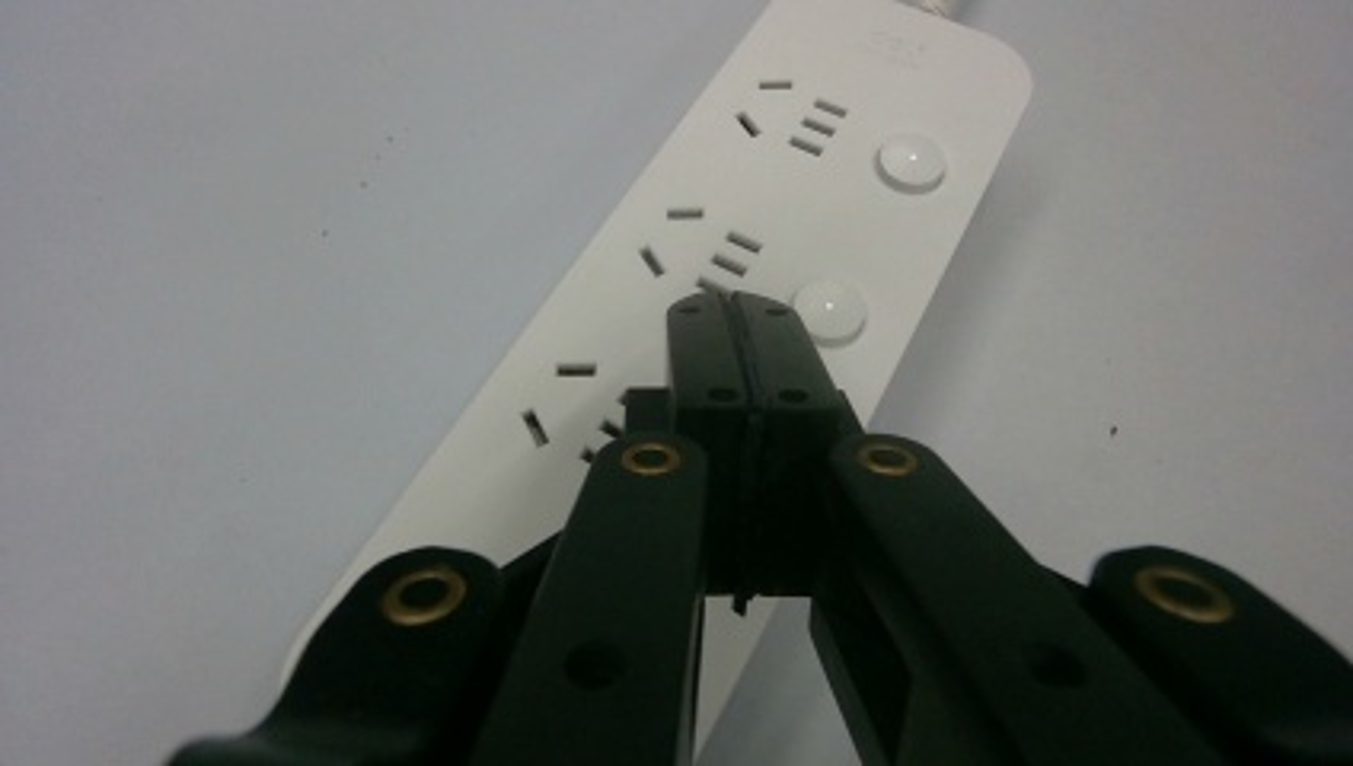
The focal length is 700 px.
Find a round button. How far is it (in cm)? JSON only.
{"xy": [831, 311], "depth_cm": 13.6}
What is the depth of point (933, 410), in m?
0.162
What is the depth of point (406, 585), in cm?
6.2
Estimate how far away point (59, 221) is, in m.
0.196
